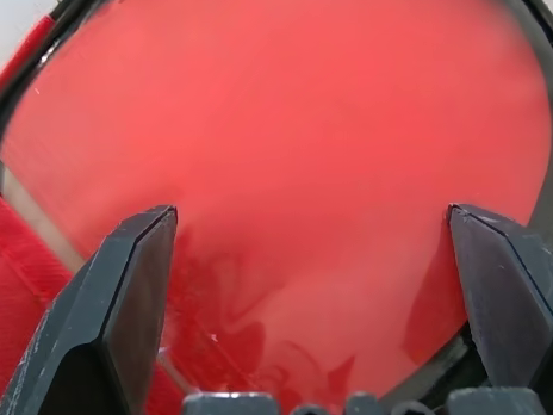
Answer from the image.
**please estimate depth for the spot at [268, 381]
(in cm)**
12 cm

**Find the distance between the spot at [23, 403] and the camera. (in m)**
0.06 m

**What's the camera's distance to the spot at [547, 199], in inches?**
5 in

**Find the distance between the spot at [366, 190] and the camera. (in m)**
0.13 m

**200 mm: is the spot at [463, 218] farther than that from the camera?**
no

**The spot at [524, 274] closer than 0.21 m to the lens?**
yes

